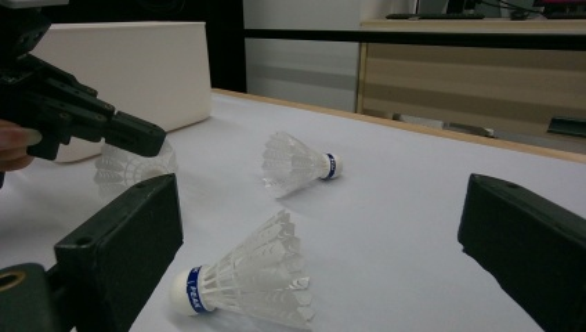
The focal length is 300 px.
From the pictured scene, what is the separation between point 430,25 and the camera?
1.212 meters

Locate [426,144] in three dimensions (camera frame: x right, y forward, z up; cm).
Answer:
(17.7, 39.5, 2.8)

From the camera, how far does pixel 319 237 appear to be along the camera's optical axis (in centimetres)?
23.3

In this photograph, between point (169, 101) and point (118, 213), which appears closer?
point (118, 213)

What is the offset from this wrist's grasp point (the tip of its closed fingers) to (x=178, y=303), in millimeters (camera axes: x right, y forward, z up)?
(-71, 51, -69)

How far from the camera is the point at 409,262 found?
0.681 feet

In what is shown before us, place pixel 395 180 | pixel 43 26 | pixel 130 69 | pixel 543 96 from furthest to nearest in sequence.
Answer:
pixel 543 96 > pixel 130 69 > pixel 395 180 > pixel 43 26

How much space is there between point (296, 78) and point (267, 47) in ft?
0.815

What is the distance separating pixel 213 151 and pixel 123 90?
132 millimetres

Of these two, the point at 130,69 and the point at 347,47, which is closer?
the point at 130,69

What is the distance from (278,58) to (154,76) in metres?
1.406

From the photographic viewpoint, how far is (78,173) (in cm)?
33.6

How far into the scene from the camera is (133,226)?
0.072m

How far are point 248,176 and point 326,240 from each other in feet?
0.418

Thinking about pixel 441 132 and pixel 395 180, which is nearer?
pixel 395 180

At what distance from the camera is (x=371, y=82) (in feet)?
4.910

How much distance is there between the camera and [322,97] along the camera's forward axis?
1.655 metres

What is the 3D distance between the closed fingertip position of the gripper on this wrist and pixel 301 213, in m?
0.154

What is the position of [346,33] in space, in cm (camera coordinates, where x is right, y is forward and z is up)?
(20.8, 115.9, 50.9)

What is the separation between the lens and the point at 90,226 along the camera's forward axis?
2.60 inches

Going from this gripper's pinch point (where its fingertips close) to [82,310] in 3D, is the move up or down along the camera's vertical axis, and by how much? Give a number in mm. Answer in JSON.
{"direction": "down", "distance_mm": 24}

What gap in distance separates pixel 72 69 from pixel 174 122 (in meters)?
0.142

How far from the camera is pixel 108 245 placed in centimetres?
6.3

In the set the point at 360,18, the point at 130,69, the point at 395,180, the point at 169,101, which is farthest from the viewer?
the point at 360,18

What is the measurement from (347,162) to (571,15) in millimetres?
1481

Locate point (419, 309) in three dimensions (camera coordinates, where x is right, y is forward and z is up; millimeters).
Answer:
(74, 174, -84)

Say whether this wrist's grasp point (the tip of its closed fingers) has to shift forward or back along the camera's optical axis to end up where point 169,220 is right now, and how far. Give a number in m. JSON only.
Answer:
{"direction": "back", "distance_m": 0.023}
